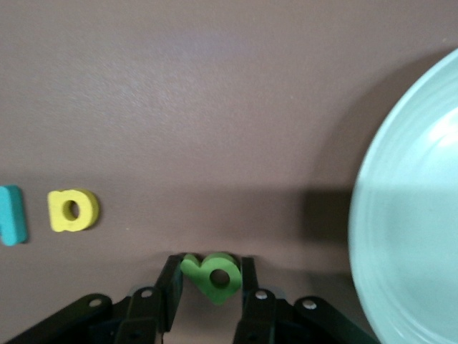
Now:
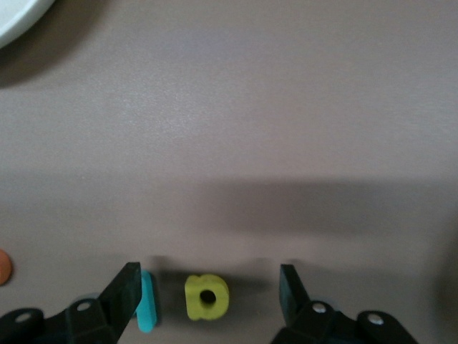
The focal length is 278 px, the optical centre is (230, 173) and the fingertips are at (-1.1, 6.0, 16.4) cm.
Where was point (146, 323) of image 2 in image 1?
[8, 236]
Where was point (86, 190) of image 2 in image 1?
out of view
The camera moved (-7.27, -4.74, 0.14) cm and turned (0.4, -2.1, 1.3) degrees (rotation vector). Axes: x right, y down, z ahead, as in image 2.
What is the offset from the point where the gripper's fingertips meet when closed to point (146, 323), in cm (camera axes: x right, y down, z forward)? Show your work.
In image 1: (8, 236)
Lens distortion: small
Without the rotation = (8, 236) rotated by (-0.4, 2.1, -1.3) degrees = (25, 241)
Parallax in x = 25 - 146 = -121 px
Pixels from centre = 25 - 230 = -205 px
Depth = (focal length · move right - pixels from centre · move ahead) / parallax = (278 · (-7.27) - (-205) · 0.14) / (-121) = (-2021.06 - (-28.7)) / (-121) = -1992.36 / (-121) = 16.5 cm
Right of the camera ≈ -5.0 cm
Down from the camera ≈ 9.1 cm
Offset = (right, down, depth) - fingertips = (-5.0, 9.1, 16.5) - (-1.1, 6.0, 16.4) = (-3.9, 3.1, 0.1) cm
Between the fingers? no
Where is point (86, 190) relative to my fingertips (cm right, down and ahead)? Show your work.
In image 1: out of view, so can't triangulate
Depth by eye ≈ 16.7 cm
Right of the camera = (x - centre x) · depth / focal length = (86 - 230) · 16.7 / 278 = -8.7 cm
Down from the camera = (y - centre y) · depth / focal length = (190 - 173) · 16.7 / 278 = 1.0 cm
Offset = (right, down, depth) - fingertips = (-8.7, 1.0, 16.7) - (-1.1, 6.0, 16.4) = (-7.6, -5.0, 0.3) cm
Between the fingers? no
